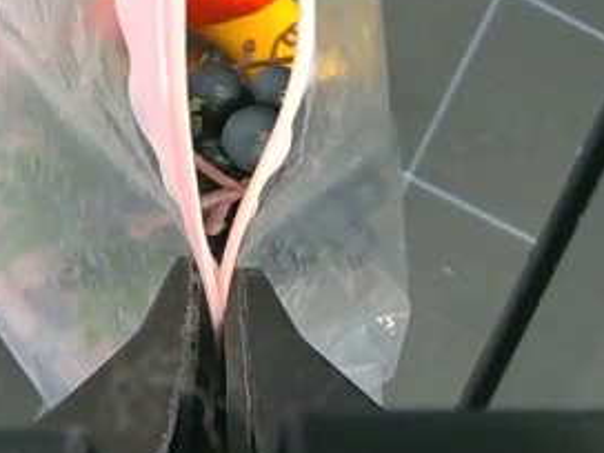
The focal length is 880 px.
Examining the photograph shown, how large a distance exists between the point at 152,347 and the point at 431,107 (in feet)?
1.122

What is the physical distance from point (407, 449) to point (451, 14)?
0.408 metres

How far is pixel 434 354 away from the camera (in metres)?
0.437

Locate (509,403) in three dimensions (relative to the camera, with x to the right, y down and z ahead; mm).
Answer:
(101, 86, 441)

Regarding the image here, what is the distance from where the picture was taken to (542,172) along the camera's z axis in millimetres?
434

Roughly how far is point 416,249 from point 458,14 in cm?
11.6

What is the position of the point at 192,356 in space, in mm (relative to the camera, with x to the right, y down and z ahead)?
(-12, 14, 98)

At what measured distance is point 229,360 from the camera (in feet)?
0.328

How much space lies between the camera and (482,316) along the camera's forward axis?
438 mm

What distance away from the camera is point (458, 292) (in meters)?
0.435

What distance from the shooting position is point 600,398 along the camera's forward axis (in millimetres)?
444

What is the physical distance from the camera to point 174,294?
122mm

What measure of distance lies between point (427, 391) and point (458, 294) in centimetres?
5.0

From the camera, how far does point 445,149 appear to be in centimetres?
42.8

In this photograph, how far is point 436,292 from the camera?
0.434 metres

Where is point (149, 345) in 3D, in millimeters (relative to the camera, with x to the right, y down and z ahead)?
(-18, 14, 101)

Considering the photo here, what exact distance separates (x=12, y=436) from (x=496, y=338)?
1.383ft

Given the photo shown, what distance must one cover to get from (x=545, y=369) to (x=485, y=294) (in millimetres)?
47
